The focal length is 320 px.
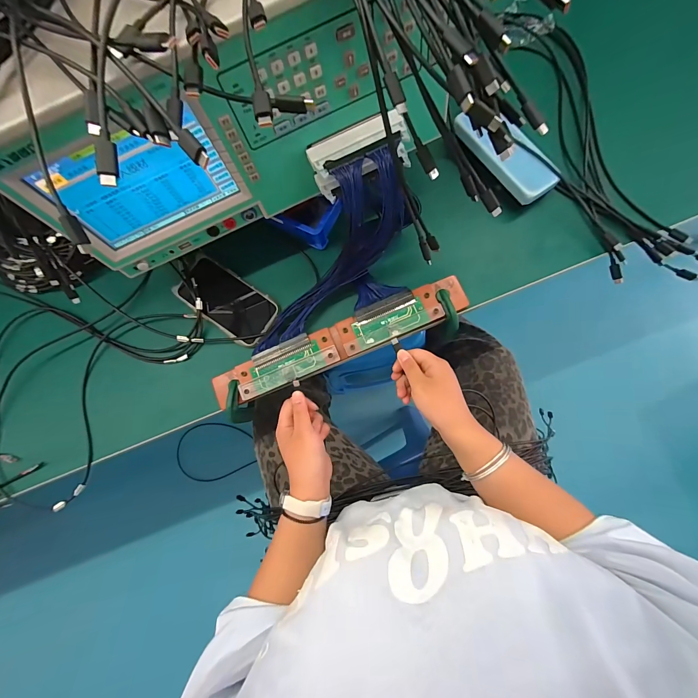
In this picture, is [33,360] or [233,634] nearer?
[233,634]

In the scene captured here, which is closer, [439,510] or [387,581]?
[387,581]

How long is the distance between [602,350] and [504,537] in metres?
1.44

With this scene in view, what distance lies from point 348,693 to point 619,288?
5.093 ft

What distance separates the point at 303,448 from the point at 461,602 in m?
0.21

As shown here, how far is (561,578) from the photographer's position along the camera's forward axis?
23.6 centimetres

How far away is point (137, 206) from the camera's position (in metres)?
0.32

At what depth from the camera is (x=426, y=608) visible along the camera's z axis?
23.2 cm

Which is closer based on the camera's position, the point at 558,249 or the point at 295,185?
the point at 295,185

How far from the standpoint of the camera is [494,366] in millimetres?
604

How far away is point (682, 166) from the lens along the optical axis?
732 mm

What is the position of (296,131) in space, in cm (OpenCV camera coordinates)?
(-5.2, -21.5, 31.4)

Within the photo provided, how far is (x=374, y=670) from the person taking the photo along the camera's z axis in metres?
0.21

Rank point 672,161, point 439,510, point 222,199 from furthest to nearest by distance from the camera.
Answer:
point 672,161 > point 222,199 > point 439,510

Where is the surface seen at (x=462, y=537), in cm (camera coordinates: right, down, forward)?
(9.6, 16.0, 27.1)

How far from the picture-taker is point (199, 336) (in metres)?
0.45

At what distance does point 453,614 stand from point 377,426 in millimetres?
854

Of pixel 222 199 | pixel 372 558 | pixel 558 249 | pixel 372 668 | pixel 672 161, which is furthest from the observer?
pixel 672 161

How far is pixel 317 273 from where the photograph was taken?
1.506 ft

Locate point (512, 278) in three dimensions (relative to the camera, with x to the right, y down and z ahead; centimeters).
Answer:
(24.3, -10.5, 47.1)

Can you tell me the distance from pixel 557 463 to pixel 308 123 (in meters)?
1.85

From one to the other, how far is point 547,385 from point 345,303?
1475mm

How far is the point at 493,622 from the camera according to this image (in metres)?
0.21
